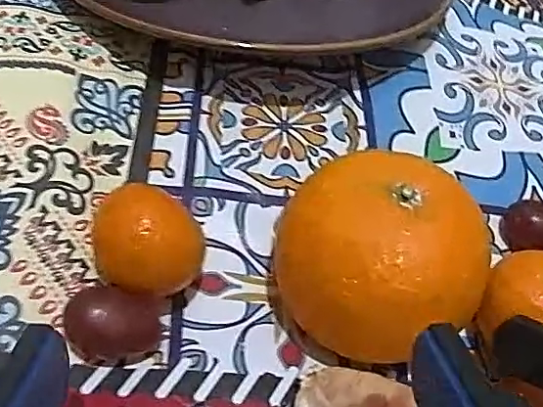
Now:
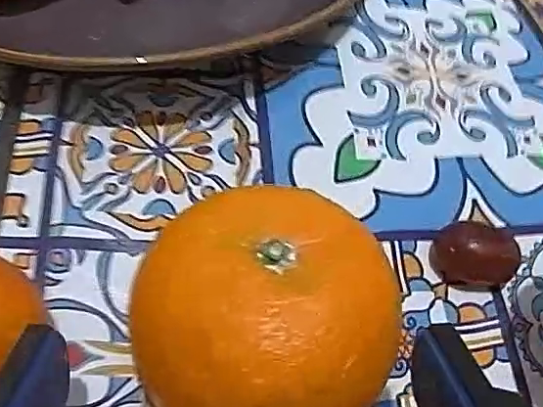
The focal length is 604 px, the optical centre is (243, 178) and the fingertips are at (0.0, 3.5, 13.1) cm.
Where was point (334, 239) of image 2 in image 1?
[446, 189]
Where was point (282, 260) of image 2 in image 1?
[412, 199]
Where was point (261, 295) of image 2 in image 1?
[399, 223]
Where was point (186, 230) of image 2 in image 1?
[325, 179]
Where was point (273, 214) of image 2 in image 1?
[399, 167]
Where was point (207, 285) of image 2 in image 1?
[356, 211]
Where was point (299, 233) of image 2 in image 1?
[422, 181]
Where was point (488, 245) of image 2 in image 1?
out of view
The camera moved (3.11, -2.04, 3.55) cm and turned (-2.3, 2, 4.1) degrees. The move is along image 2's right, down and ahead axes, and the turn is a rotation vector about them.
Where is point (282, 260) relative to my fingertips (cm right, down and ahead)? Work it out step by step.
Match in image 1: (412, 199)
Lens distortion: small
Corrected for the turn = (412, 199) rotated by (2.3, -2, -4.1) degrees = (390, 163)
Shift in x = 390 - 282 = 108 px
Pixels from centre = 390 - 243 = 147 px
Depth = (focal length * move right - pixels from centre * move ahead) / shift = (604 * 3.11 - 147 * 3.55) / 108 = (1878.44 - 521.85) / 108 = 1356.59 / 108 = 12.6 cm
Right of the camera = (x - centre x) * depth / focal length = (282 - 243) * 12.6 / 604 = 0.8 cm
Down from the camera = (y - centre y) * depth / focal length = (260 - 178) * 12.6 / 604 = 1.7 cm
Offset = (right, down, depth) - fingertips = (0.8, 1.7, 12.6) - (0.0, 3.5, 13.1) = (0.8, -1.8, -0.5) cm
Between the fingers? no
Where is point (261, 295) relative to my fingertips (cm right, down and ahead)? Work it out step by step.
Match in image 1: (399, 223)
Lens distortion: small
Corrected for the turn = (399, 223) rotated by (2.3, -2, -4.1) degrees = (378, 188)
Shift in x = 378 - 261 = 117 px
Pixels from centre = 378 - 243 = 135 px
Depth = (focal length * move right - pixels from centre * move ahead) / shift = (604 * 3.11 - 135 * 3.55) / 117 = (1878.44 - 479.25) / 117 = 1399.19 / 117 = 12.0 cm
Right of the camera = (x - centre x) * depth / focal length = (261 - 243) * 12.0 / 604 = 0.4 cm
Down from the camera = (y - centre y) * depth / focal length = (295 - 178) * 12.0 / 604 = 2.3 cm
Offset = (right, down, depth) - fingertips = (0.4, 2.3, 12.0) - (0.0, 3.5, 13.1) = (0.4, -1.2, -1.1) cm
Between the fingers? maybe
